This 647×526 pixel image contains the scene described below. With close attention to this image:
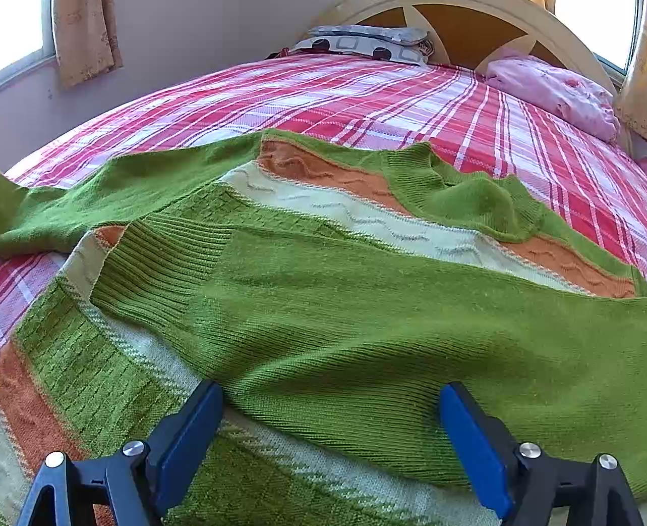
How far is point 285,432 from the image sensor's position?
0.094m

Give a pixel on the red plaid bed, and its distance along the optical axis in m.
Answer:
[553, 152], 0.380 m

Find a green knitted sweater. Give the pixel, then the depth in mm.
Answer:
(377,334), 116 mm

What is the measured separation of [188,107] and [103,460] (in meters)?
0.520

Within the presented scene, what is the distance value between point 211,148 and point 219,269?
169 mm

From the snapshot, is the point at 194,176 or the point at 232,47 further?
the point at 232,47

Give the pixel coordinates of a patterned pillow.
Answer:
(367, 44)

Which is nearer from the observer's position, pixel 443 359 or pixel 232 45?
pixel 443 359

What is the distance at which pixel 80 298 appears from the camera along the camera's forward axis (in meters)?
0.140

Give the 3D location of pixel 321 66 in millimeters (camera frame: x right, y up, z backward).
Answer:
(-9, 589, -795)

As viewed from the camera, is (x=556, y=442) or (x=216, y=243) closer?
(x=556, y=442)

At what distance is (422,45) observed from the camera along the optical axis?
3.661ft

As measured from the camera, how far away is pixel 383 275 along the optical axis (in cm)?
15.2

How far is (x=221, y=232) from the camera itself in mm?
172

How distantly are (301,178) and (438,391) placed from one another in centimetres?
18.5

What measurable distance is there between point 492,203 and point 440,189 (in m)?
0.046

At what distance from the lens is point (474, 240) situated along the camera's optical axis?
0.173 m

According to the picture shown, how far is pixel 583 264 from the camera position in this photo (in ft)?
0.567

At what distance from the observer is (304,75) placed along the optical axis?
2.137 feet

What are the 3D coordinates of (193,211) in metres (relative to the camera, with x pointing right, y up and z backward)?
(-0.086, 0.036, -0.194)

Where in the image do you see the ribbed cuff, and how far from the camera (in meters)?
(160, 264), 0.154 meters
